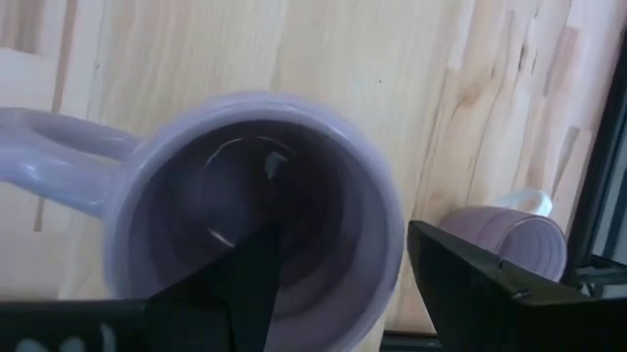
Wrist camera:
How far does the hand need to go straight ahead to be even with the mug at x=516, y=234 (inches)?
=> approx. 6.3 inches
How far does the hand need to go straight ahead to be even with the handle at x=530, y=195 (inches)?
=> approx. 11.1 inches
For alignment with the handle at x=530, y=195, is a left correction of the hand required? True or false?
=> false
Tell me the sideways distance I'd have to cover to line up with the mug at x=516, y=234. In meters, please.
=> right 0.176 meters
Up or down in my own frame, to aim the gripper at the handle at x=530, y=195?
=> down
